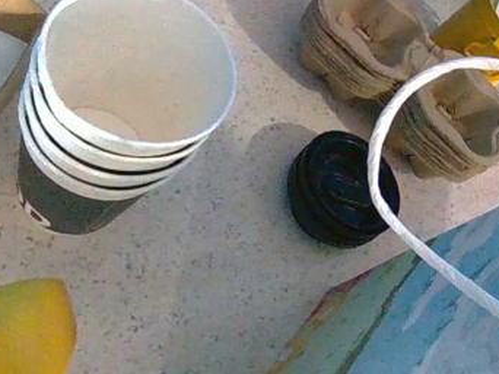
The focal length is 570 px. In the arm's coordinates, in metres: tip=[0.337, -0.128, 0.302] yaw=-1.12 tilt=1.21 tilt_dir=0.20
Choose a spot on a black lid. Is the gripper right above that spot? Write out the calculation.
Black lid: at (329, 193)
Going straight down, the gripper lands: below the picture
Error right in the picture ≈ 0.149 m
Error up in the picture ≈ 0.186 m
Picture right, in the arm's axes = (cos(yaw), sin(yaw)) = (cos(-1.12), sin(-1.12)) = (0.436, -0.900)
Picture up, in the arm's axes = (-sin(yaw), cos(yaw)) = (0.900, 0.436)
Move = error right × picture right + error up × picture up = 0.149 × (0.436, -0.900) + 0.186 × (0.900, 0.436) = (0.232, -0.053) m
Goal = tip + move = (0.337, -0.128) + (0.232, -0.053) = (0.569, -0.181) m
Distance to move = √(0.232² + (-0.053)²) = 0.238 m
Lined up (within 0.02 m)? 0.238 ≥ 0.02, so no
